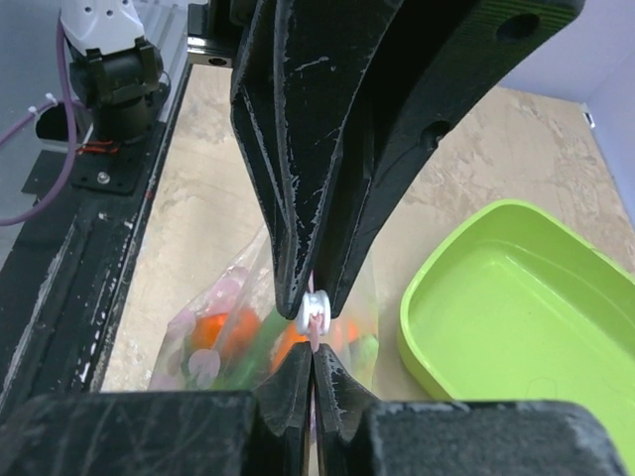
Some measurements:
Which object, the point at (443, 398) or the point at (536, 283), has more distance to the camera?
Answer:
The point at (536, 283).
What's the camera depth reading for the point at (571, 362)?
Answer:
Roughly 20.2 inches.
Which object lies further away from the lens, the point at (469, 120) or the point at (387, 409)?
Answer:
The point at (469, 120).
Distance, the point at (573, 294) to the point at (469, 120)?
Answer:
Roughly 13.0 inches.
